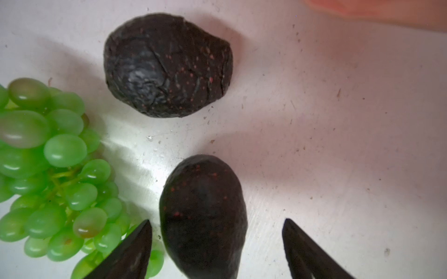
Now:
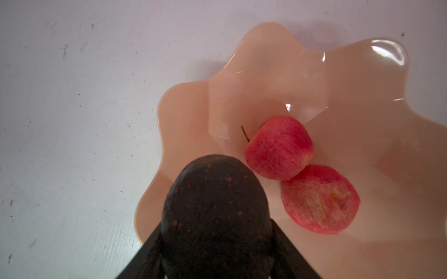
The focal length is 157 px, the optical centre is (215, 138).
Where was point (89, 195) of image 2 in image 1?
out of view
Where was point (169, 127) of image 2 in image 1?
out of view
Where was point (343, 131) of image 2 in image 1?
out of view
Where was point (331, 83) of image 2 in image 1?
out of view
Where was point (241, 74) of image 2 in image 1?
out of view
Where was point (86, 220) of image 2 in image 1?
out of view
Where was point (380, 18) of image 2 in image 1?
out of view
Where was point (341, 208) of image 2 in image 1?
out of view
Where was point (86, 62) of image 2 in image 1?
out of view
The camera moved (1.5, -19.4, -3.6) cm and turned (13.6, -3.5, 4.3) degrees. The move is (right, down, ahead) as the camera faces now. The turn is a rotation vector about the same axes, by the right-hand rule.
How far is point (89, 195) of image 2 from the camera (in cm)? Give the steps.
Match in image 1: out of view, so can't triangulate
Depth ≈ 19.6 cm
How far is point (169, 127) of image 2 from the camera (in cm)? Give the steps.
Match in image 1: out of view, so can't triangulate
Depth ≈ 13.8 cm
